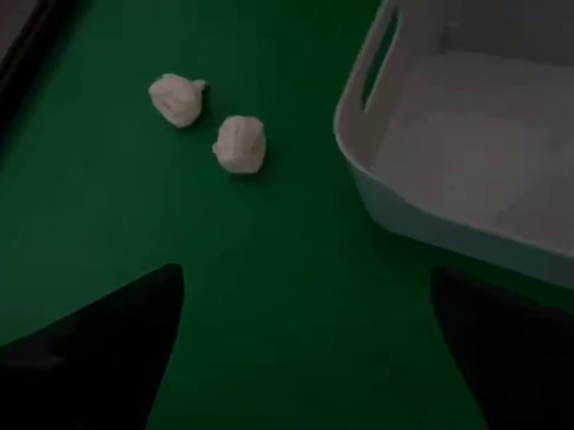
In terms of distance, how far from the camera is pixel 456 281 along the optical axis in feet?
0.316

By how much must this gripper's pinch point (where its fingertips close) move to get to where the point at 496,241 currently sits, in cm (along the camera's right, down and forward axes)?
(8.2, -0.8, 5.7)

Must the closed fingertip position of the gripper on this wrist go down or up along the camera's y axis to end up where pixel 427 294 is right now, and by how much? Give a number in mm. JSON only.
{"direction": "down", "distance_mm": 23}

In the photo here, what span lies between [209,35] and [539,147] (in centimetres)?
24.5

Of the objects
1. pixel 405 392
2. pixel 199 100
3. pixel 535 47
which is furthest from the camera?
pixel 199 100

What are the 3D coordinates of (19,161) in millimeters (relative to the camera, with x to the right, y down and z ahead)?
(-217, -43, 307)

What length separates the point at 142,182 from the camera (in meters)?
0.275

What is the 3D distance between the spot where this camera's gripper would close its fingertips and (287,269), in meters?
0.122

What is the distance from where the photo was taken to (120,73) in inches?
12.39

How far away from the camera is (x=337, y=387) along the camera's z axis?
203mm

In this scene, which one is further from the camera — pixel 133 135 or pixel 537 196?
pixel 133 135

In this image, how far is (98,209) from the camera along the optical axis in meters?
0.275

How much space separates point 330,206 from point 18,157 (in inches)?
10.25

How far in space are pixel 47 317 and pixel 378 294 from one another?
217mm

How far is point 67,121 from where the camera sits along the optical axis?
1.020 feet

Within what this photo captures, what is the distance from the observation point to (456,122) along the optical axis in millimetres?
233

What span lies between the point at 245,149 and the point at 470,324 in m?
0.171

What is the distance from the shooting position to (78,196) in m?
0.283

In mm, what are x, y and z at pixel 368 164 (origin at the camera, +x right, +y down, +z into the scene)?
(49, -30, 232)

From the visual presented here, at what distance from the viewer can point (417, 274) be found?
0.697 ft

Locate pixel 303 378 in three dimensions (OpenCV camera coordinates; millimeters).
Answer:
(9, 88, 208)

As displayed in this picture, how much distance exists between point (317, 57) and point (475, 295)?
230 millimetres

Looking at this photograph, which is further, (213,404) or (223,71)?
(223,71)

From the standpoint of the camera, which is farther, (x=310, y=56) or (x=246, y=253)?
(x=310, y=56)

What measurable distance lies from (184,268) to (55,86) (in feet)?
0.702

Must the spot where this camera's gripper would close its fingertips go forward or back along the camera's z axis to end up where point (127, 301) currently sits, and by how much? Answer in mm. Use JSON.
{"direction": "back", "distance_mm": 31}

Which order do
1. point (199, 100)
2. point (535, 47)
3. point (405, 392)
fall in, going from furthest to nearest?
point (199, 100) > point (535, 47) > point (405, 392)
